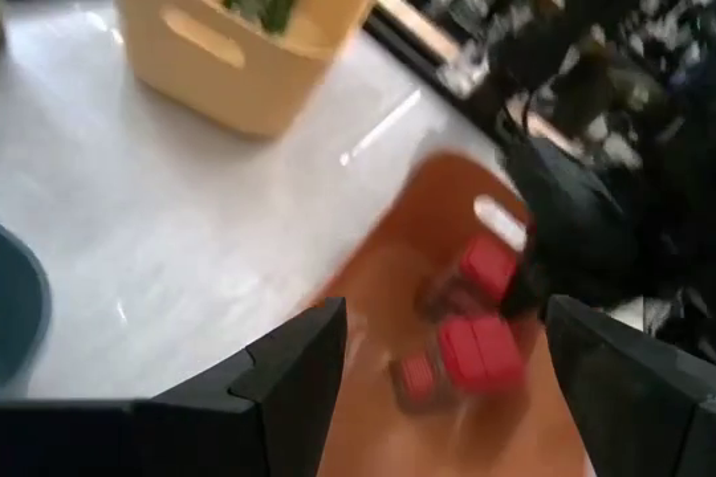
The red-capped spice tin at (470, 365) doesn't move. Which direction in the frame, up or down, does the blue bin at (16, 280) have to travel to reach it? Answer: Down
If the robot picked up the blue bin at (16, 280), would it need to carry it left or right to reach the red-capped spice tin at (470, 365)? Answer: Right
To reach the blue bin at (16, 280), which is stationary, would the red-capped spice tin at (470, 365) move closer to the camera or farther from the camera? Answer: Closer
